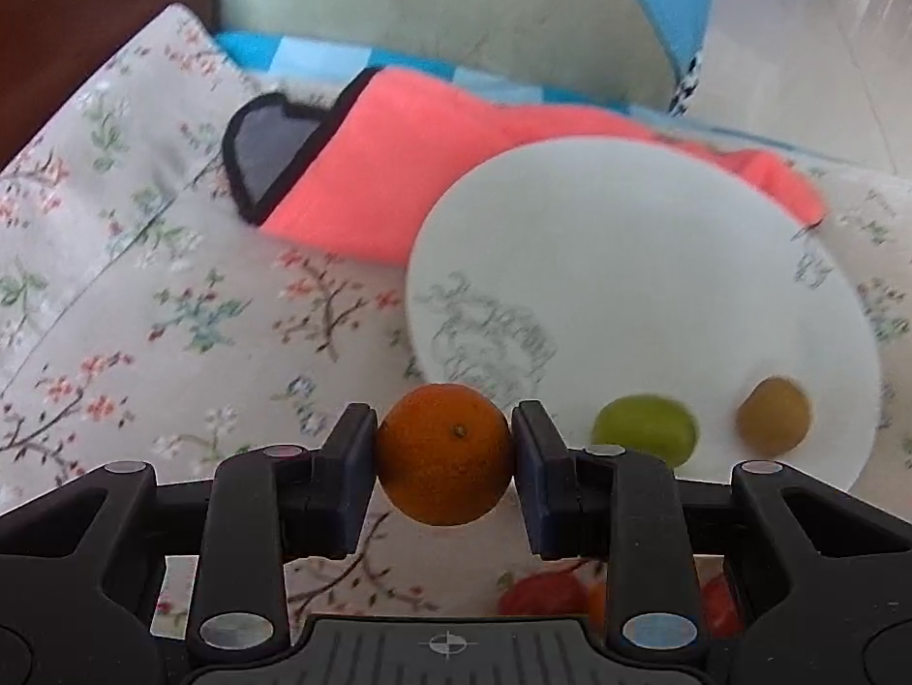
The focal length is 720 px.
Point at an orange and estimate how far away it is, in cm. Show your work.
Position in the image: (440, 449)
Endpoints: (444, 384), (444, 525)
Span in pixels = 525 − 384 = 141 px
True span ≈ 2.8 cm
Depth = focal length × true span ÷ span in pixels = 720 × 2.8 ÷ 141 = 14.3 cm
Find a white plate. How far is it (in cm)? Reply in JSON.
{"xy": [581, 273], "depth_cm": 29.9}
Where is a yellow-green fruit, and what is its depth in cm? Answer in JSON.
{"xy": [640, 422], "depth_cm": 22.7}
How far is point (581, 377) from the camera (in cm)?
26.4
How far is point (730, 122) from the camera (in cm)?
108.5
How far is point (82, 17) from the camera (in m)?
0.31
